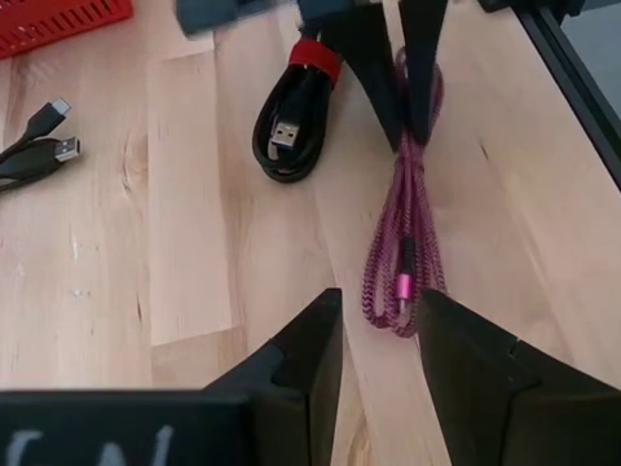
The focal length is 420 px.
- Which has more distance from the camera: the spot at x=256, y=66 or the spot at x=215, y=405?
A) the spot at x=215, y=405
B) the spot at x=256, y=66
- B
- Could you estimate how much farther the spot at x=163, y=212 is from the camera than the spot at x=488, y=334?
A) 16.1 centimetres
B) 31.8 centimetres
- A
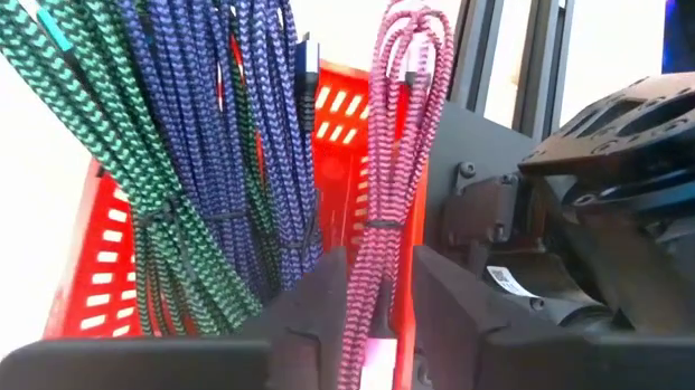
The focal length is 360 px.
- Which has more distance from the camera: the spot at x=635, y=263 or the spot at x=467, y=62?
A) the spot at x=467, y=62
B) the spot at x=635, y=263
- A
